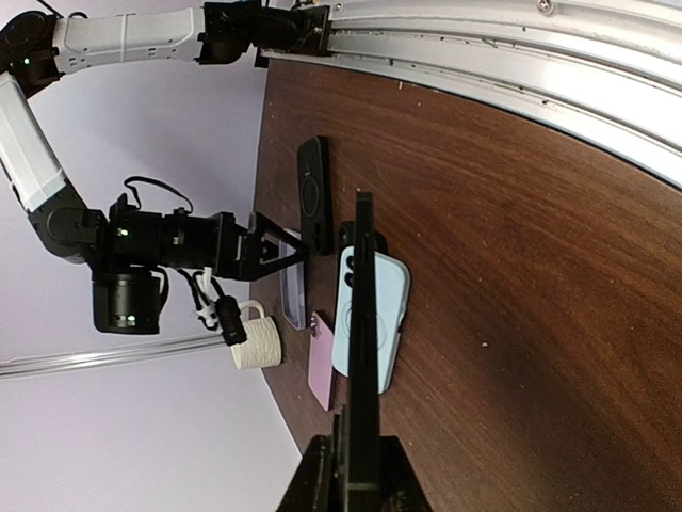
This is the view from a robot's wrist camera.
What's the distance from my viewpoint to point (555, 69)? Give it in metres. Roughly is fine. Estimated at 0.17 m.
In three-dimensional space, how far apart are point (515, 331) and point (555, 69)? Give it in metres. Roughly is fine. Close to 0.17 m.
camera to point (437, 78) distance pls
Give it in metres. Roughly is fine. 0.25 m or so.
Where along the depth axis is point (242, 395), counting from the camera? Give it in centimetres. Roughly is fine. Roughly 82 cm.
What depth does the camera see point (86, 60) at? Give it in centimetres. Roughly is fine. 30 cm, roughly.
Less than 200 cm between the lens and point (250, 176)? yes
